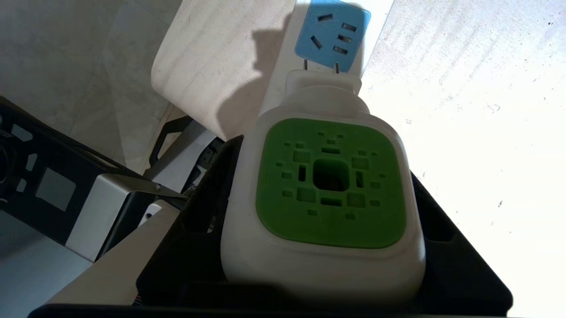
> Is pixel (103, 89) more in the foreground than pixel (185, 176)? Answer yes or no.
No
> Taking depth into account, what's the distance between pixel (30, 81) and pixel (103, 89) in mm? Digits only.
344
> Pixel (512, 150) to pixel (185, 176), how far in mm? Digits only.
812
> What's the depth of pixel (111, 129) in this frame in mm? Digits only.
1160
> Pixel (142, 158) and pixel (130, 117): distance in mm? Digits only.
168
